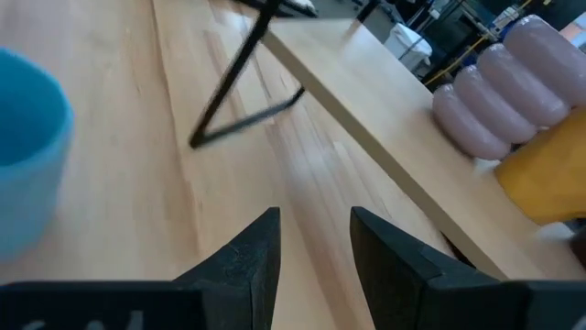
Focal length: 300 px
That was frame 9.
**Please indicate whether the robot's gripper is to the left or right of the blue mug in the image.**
Right

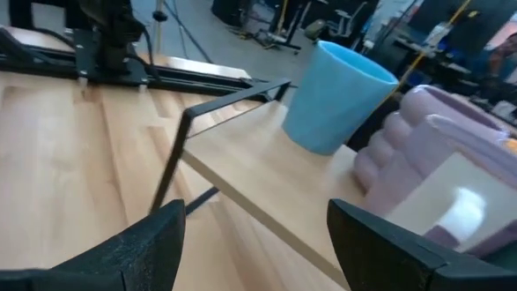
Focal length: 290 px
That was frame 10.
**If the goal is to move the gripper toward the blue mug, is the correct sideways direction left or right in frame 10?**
Right

